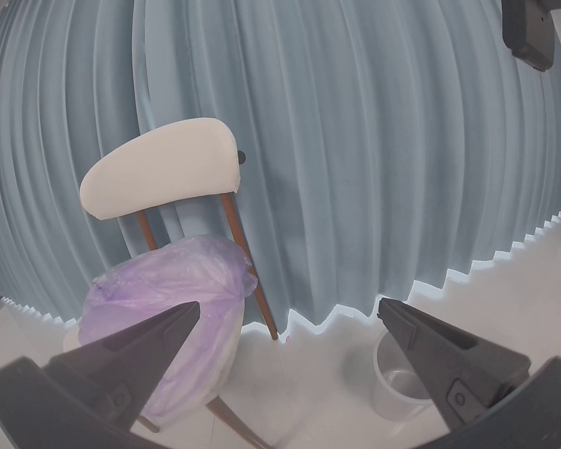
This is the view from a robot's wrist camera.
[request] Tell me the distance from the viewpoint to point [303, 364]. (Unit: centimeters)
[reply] 60.4 centimeters
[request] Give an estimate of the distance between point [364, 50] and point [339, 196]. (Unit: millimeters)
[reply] 476 millimeters
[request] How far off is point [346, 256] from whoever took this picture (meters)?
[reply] 0.670 meters
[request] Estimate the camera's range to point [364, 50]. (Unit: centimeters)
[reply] 42.0 centimeters
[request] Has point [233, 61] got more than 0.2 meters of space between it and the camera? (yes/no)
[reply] yes
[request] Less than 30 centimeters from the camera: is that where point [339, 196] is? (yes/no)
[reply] no
